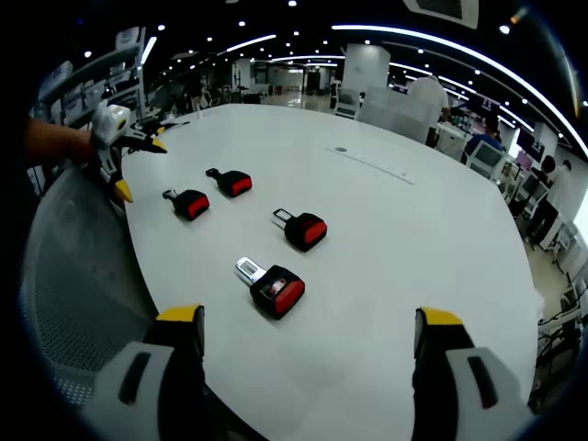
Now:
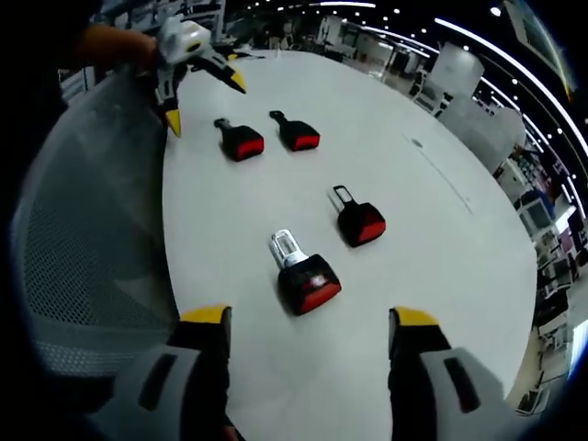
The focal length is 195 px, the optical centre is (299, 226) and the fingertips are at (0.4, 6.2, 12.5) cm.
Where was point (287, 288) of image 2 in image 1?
[260, 299]
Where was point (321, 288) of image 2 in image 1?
[284, 288]
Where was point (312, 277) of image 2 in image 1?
[274, 283]
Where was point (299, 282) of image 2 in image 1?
[267, 291]
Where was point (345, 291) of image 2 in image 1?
[311, 287]
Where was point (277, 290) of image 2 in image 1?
[254, 304]
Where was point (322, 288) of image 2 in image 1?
[286, 287]
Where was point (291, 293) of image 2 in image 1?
[264, 302]
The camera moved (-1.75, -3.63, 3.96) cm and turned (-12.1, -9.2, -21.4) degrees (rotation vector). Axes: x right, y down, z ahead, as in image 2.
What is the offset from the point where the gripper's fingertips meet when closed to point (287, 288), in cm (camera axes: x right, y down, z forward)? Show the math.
Match in image 1: (260, 299)
Lens distortion: small
Corrected for the turn = (260, 299) rotated by (12.1, 9.2, 21.4) degrees = (277, 242)
Disparity in y = 242 - 288 = -46 px
Pixels from centre = 242 - 226 = 16 px
Depth = (focal length * move down - pixels from centre * move ahead) / disparity = (195 * (-3.63) - 16 * 3.96) / (-46) = (-707.85 - 63.36) / (-46) = -771.21 / (-46) = 16.8 cm
Right of the camera: about -1.1 cm
Down from the camera: about 5.5 cm
From the fingertips = (right, down, depth) - fingertips = (-1.1, 5.5, 16.8) - (0.4, 6.2, 12.5) = (-1.5, -0.7, 4.3) cm
Between the fingers? no
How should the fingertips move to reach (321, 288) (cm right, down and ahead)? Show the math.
Match in image 1: (284, 288)
Lens distortion: small
Corrected for the turn = (284, 288) rotated by (12.1, 9.2, 21.4) degrees = (302, 242)
Disparity in y = 242 - 288 = -46 px
Pixels from centre = 242 - 226 = 16 px
Depth = (focal length * move down - pixels from centre * move ahead) / disparity = (195 * (-3.63) - 16 * 3.96) / (-46) = (-707.85 - 63.36) / (-46) = -771.21 / (-46) = 16.8 cm
Right of the camera: about 1.9 cm
Down from the camera: about 5.5 cm
From the fingertips = (right, down, depth) - fingertips = (1.9, 5.5, 16.8) - (0.4, 6.2, 12.5) = (1.5, -0.7, 4.3) cm
Between the fingers? no
